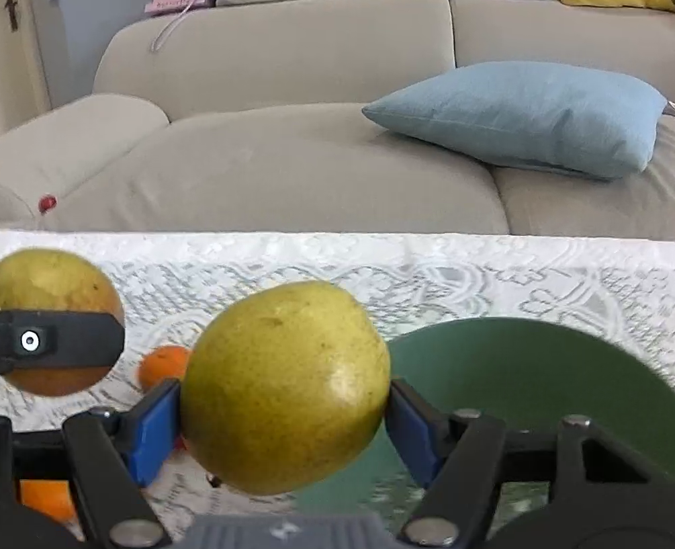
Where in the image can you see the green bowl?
(560, 381)

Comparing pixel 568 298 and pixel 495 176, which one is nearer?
pixel 568 298

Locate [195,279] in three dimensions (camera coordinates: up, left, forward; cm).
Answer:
(-0.5, 14.4, 50.2)

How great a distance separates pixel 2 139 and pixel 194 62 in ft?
1.795

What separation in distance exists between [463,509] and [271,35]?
1.299m

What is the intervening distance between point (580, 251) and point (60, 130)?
1.017 metres

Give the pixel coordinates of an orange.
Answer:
[165, 364]

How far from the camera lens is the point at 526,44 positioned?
1.095 m

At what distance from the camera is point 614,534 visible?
5.2 cm

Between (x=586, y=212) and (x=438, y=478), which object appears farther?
(x=586, y=212)

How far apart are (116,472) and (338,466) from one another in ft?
0.226

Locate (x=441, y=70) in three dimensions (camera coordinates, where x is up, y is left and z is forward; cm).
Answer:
(49.0, -26.1, 114.0)

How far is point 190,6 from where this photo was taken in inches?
48.79

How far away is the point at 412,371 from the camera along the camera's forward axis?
27.5cm

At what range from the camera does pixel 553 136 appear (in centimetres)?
63.7

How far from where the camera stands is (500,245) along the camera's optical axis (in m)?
0.525

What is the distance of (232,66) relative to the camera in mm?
1205

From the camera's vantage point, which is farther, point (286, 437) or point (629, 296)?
point (629, 296)

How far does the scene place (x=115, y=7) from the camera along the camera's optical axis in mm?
1340
